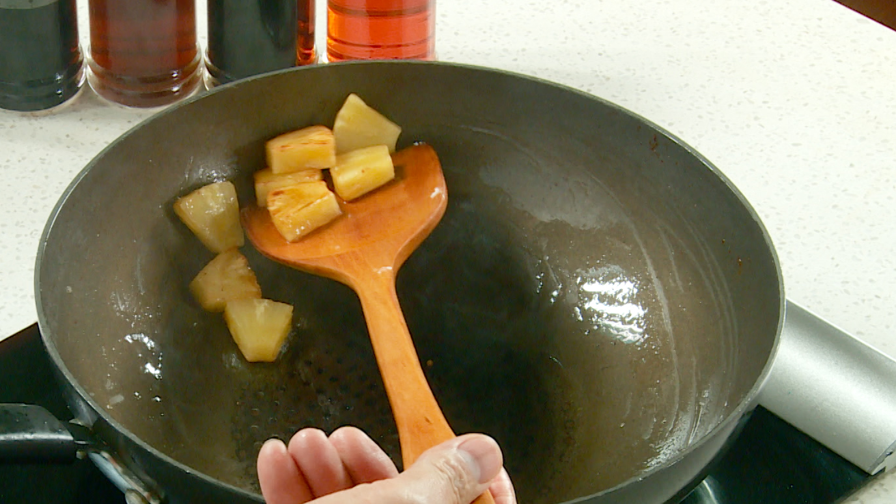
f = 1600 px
Give me the width of the golden pineapple piece located at (302,208), please. Answer in a sentence. The real-world width of the golden pineapple piece located at (302,208) is close to 23 mm.
What's nearer the camera in this picture, the wok located at (494,305) or the spatula handle located at (425,430)? Answer in a sentence. Between the spatula handle located at (425,430) and the wok located at (494,305), the nearer to the camera turns out to be the spatula handle.
please estimate depth for the golden pineapple piece located at (302,208)
Answer in a sentence. The estimated depth of the golden pineapple piece located at (302,208) from the camera is 742 mm.
